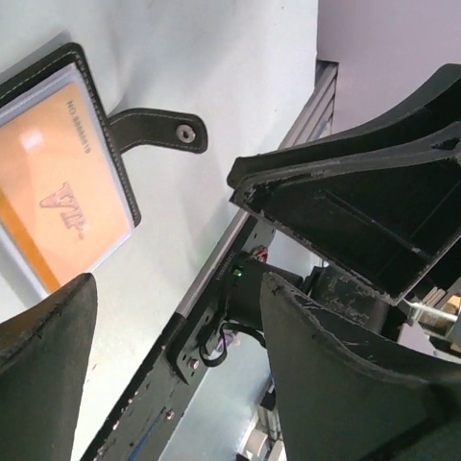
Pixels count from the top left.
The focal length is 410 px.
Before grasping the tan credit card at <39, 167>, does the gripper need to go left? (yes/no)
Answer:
yes
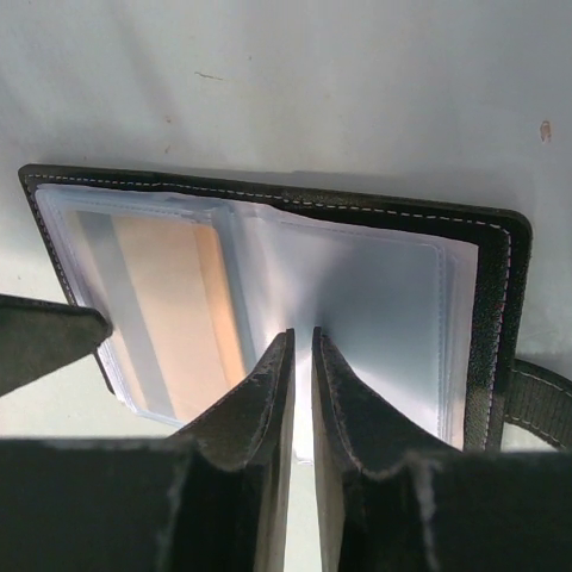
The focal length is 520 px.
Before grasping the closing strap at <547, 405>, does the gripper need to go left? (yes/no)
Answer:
no
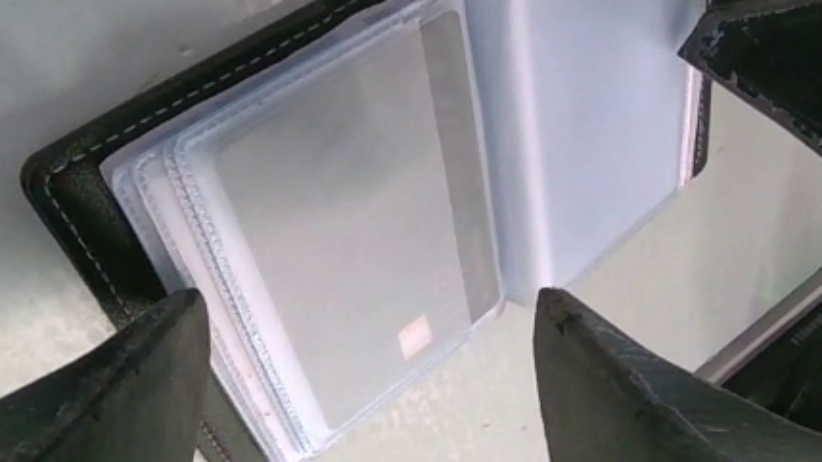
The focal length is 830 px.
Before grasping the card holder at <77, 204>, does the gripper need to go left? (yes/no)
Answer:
yes
